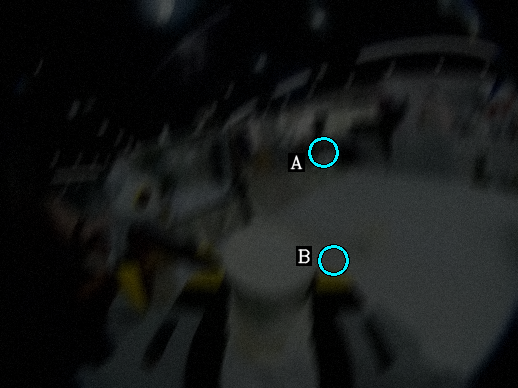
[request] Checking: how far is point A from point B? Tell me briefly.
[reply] approx 16.6 feet
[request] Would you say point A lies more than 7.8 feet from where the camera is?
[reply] Yes
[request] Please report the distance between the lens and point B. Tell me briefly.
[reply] Around 1.3 feet.
